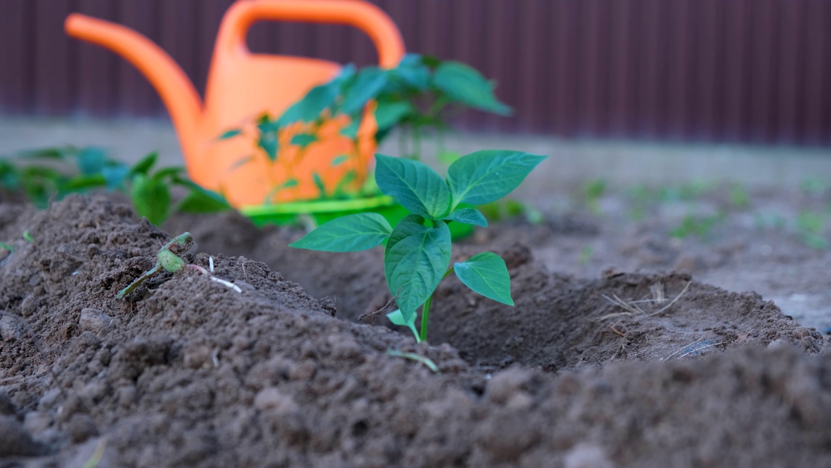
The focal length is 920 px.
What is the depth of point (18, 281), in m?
0.512
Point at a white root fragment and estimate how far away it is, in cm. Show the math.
Pixel: (216, 278)
Edge pixels: (190, 265), (242, 290)
Size in pixels = sqrt((242 - 190)^2 + (290 - 265)^2) = 58 px
Physical size: about 2.7 cm
Distance = focal length * physical size / size in pixels = 920 * 2.7 / 58 = 42.8 cm
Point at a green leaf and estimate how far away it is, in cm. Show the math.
Pixel: (415, 262)
Edge pixels: (404, 319), (424, 225)
Size in pixels = sqrt((424 - 404)^2 + (319 - 225)^2) = 96 px
Physical size: about 4.5 cm
Distance = focal length * physical size / size in pixels = 920 * 4.5 / 96 = 43.1 cm
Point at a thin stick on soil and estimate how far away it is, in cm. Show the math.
Pixel: (638, 310)
Edge pixels: (597, 319), (689, 288)
Size in pixels = sqrt((689 - 597)^2 + (319 - 288)^2) = 97 px
Physical size: about 5.5 cm
Distance = focal length * physical size / size in pixels = 920 * 5.5 / 97 = 52.2 cm
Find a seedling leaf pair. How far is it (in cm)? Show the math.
Pixel: (430, 228)
Edge pixels: (291, 246), (543, 158)
Size in pixels = sqrt((543 - 291)^2 + (246 - 158)^2) = 267 px
Physical size: about 12.9 cm
Distance = focal length * physical size / size in pixels = 920 * 12.9 / 267 = 44.4 cm
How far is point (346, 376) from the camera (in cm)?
37.9
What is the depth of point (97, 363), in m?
0.405
